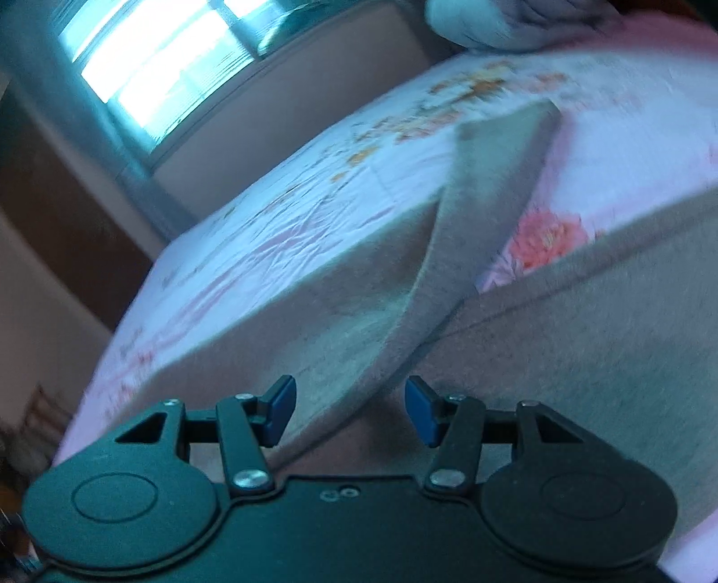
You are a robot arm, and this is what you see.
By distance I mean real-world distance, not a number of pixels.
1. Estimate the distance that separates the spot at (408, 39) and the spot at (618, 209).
162.3 centimeters
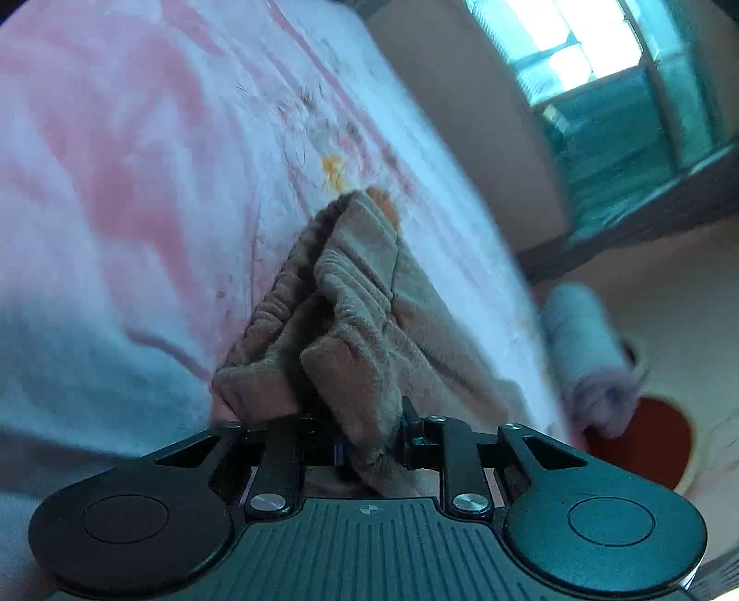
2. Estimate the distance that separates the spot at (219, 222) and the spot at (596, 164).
221.1 centimeters
